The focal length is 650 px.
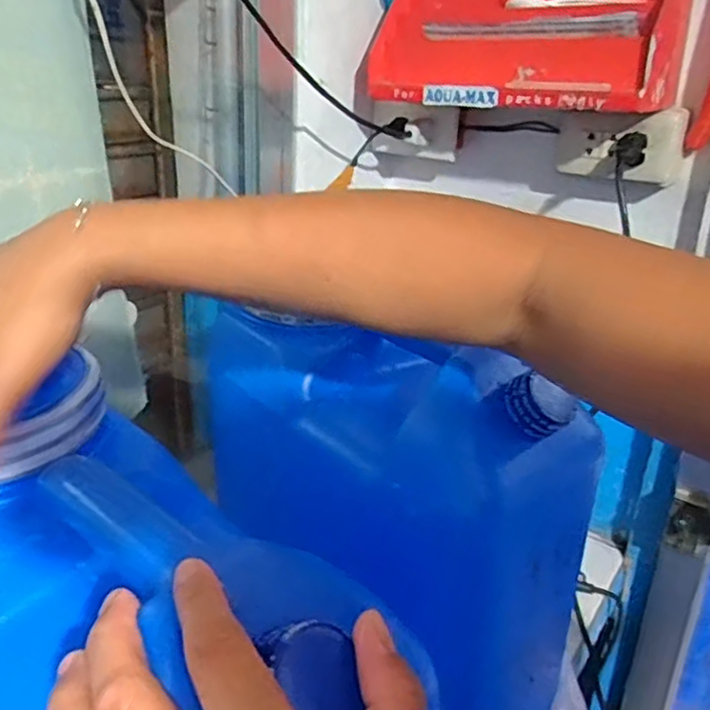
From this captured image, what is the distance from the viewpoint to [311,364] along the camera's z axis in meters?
0.500

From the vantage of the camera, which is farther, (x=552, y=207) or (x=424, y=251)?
(x=552, y=207)

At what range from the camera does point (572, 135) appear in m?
0.738

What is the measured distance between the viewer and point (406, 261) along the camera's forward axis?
1.039 feet

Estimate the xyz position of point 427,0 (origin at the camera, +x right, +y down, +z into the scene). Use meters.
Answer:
(0.087, -0.422, 0.750)

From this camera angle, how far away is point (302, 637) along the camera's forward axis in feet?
0.704

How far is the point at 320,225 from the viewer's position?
0.310 metres

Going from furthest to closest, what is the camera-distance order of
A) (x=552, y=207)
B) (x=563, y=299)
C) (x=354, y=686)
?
(x=552, y=207) → (x=563, y=299) → (x=354, y=686)

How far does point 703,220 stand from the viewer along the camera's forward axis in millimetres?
701

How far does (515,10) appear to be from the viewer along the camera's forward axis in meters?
0.671

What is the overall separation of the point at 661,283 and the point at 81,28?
506 mm

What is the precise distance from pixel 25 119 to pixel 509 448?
45.3 centimetres

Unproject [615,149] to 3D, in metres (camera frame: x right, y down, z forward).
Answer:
(0.278, -0.220, 0.690)

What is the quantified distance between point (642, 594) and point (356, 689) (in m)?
0.783

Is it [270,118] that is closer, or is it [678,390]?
[678,390]

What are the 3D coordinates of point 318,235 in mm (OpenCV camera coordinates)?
(-18, -57, 308)

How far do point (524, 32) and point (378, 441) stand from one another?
45.3 centimetres

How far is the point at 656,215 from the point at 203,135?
0.563 metres

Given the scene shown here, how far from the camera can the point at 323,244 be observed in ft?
1.009

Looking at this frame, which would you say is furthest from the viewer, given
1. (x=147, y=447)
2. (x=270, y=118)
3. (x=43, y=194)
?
(x=270, y=118)

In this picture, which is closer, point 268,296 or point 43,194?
point 268,296

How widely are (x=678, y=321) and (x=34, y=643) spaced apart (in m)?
0.303

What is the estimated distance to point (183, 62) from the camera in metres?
0.837
